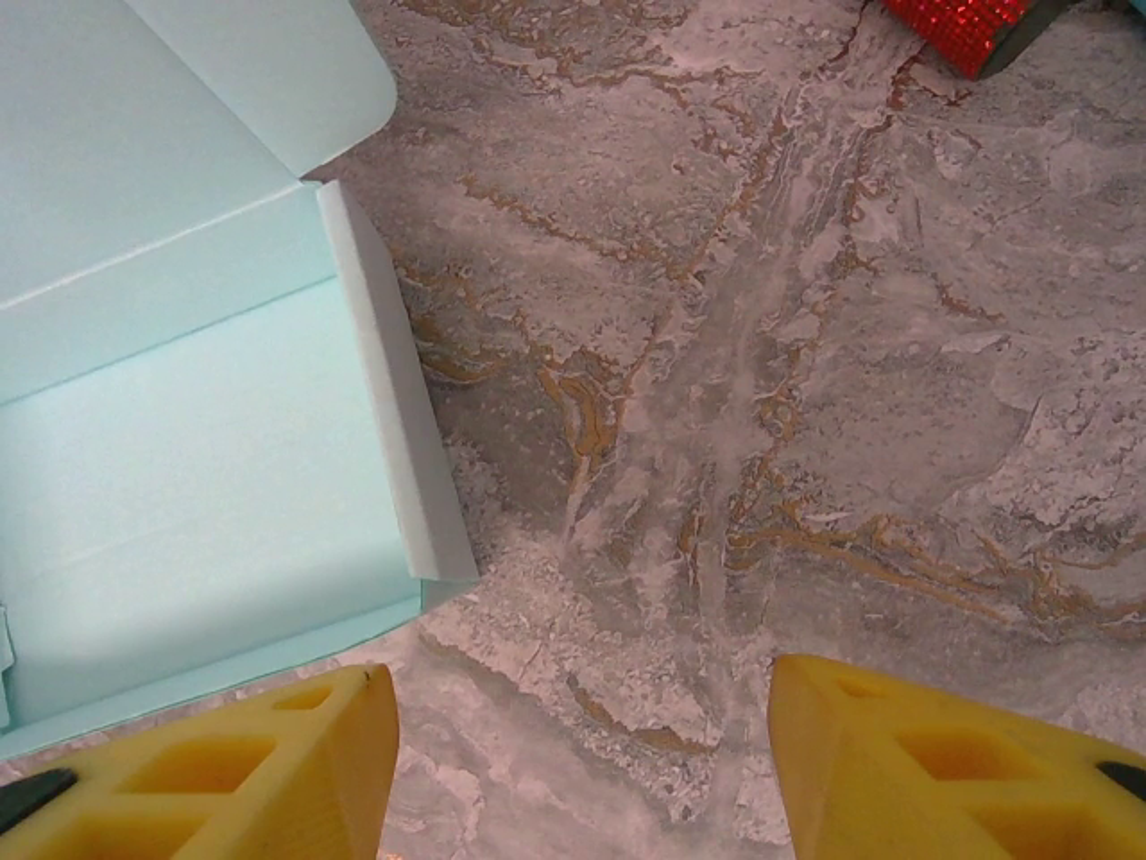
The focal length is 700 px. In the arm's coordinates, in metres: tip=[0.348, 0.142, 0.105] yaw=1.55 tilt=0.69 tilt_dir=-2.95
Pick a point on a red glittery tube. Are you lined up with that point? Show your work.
Red glittery tube: at (980, 34)
Going straight down, the gripper lands at: (642, 646)
Offset right in the picture ≈ 0.091 m
Offset up in the picture ≈ 0.142 m
Picture right, in the arm's axes = (cos(yaw), sin(yaw)) = (cos(1.55), sin(1.55)) = (0.021, 1.000)
Picture up, in the arm's axes = (-sin(yaw), cos(yaw)) = (-1.000, 0.021)
Move = offset right * picture right + offset up * picture up = 0.091 * (0.021, 1.000) + 0.142 * (-1.000, 0.021) = (-0.140, 0.094) m
Goal = tip + move = (0.348, 0.142) + (-0.140, 0.094) = (0.208, 0.236) m
Distance to move = sqrt((-0.140)^2 + 0.094^2) = 0.169 m
Lined up (within 0.02 m)? 0.169 >= 0.02, so no
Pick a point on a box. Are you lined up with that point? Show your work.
Box: at (228, 500)
Going straight down, the gripper lands at: (642, 646)
Offset right in the picture ≈ -0.118 m
Offset up in the picture ≈ 0.042 m
Picture right, in the arm's axes = (cos(yaw), sin(yaw)) = (cos(1.55), sin(1.55)) = (0.021, 1.000)
Picture up, in the arm's axes = (-sin(yaw), cos(yaw)) = (-1.000, 0.021)
Move = offset right * picture right + offset up * picture up = -0.118 * (0.021, 1.000) + 0.042 * (-1.000, 0.021) = (-0.044, -0.117) m
Goal = tip + move = (0.348, 0.142) + (-0.044, -0.117) = (0.304, 0.025) m
Distance to move = sqrt((-0.044)^2 + (-0.117)^2) = 0.125 m
Lined up (within 0.02 m)? 0.125 >= 0.02, so no
